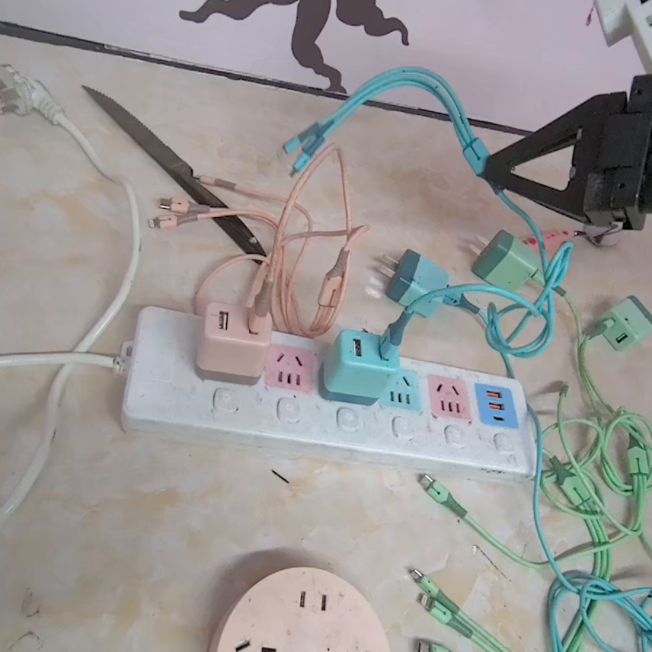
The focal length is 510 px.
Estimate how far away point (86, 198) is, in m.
0.40
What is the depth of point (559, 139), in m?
0.33
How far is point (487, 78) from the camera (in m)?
0.64
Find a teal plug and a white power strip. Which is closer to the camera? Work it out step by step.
Teal plug: at (356, 375), depth ~ 32.5 cm
White power strip: at (447, 423), depth ~ 37.5 cm
Comparison: 32.5 < 37.5
Answer: teal plug
